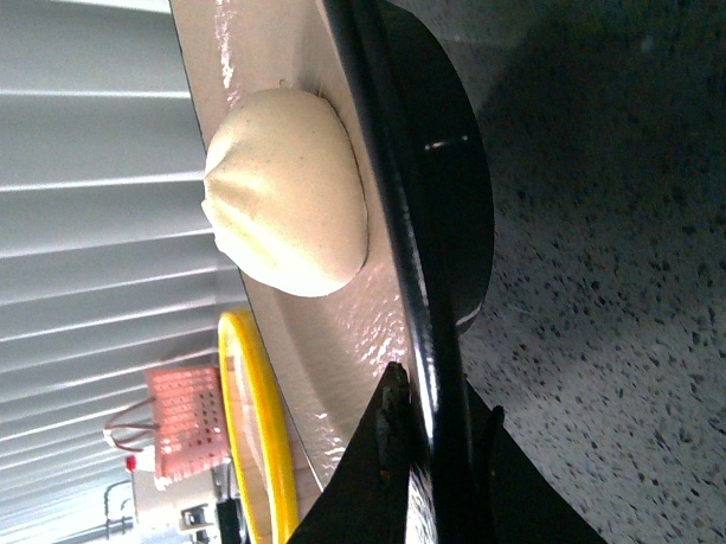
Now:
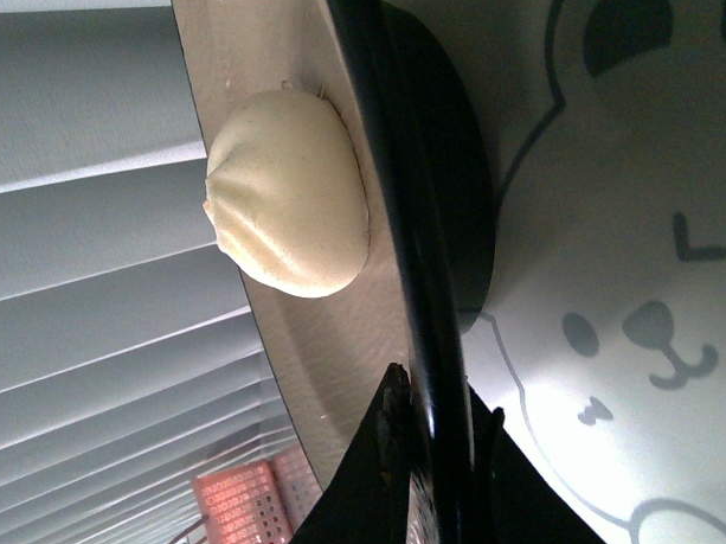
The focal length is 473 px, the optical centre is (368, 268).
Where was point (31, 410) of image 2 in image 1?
[32, 222]
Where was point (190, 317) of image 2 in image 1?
[169, 160]
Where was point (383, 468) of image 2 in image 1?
on the gripper
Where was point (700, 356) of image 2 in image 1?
out of view
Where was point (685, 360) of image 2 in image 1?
out of view
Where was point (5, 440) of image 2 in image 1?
[7, 246]
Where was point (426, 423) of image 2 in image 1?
on the gripper
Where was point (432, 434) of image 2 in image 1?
on the gripper
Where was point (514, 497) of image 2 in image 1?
on the gripper
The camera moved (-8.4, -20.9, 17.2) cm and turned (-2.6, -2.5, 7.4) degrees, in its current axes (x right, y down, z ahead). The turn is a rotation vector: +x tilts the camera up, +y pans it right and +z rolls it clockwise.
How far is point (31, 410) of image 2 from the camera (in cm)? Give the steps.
In image 1: (32, 222)
Lens distortion: small
With the camera's turn undone = (32, 222) rotated by (2.6, 2.5, -7.4) degrees = (57, 243)
Parallax in y = 243 − 410 = -167 px
Pixels from centre = 243 − 268 = -25 px
Depth = (focal length × move down − pixels from centre × move ahead) ÷ parallax = (473 × (-20.9) − (-25) × 17.2) ÷ (-167) = (-9885.7 − (-430)) ÷ (-167) = -9455.7 ÷ (-167) = 56.6 cm
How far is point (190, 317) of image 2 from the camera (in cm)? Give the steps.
In image 1: (169, 160)
Lens distortion: small
With the camera's turn undone = (169, 160) rotated by (2.6, 2.5, -7.4) degrees = (178, 165)
Parallax in y = 165 − 317 = -152 px
Pixels from centre = 165 − 268 = -103 px
Depth = (focal length × move down − pixels from centre × move ahead) ÷ parallax = (473 × (-20.9) − (-103) × 17.2) ÷ (-152) = (-9885.7 − (-1771.6)) ÷ (-152) = -8114.1 ÷ (-152) = 53.4 cm
